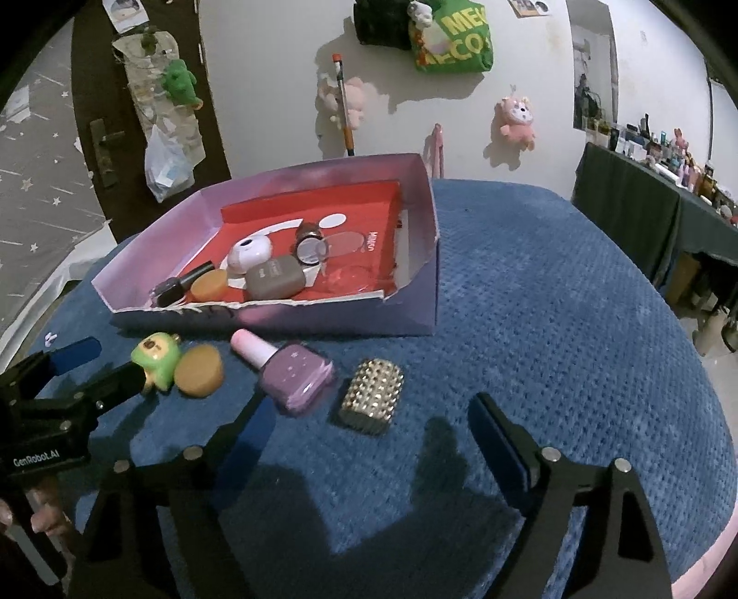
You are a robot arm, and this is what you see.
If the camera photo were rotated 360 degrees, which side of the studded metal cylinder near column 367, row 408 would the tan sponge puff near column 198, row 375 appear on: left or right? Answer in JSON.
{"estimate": "left"}

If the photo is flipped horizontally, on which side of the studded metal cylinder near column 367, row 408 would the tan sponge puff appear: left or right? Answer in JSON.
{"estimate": "right"}

